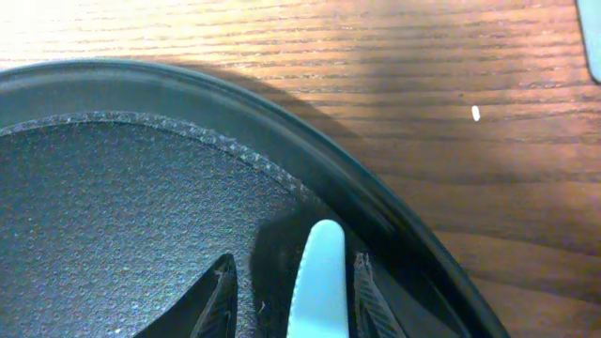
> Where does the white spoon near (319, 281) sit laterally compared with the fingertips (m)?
0.007 right
